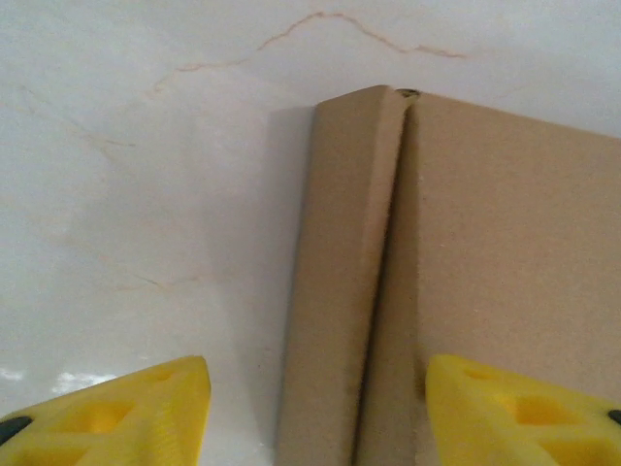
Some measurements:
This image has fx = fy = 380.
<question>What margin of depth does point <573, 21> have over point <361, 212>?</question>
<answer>around 2.8 inches</answer>
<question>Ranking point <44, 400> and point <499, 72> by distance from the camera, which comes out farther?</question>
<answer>point <499, 72></answer>
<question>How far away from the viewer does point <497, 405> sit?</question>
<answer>around 2.6 inches</answer>
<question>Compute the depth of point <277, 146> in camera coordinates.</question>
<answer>around 5.5 inches</answer>
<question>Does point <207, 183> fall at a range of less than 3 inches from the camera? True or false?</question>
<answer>false</answer>
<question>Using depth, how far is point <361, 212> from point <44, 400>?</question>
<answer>around 4.9 inches</answer>
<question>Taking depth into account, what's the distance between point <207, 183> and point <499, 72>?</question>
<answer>around 5.4 inches</answer>
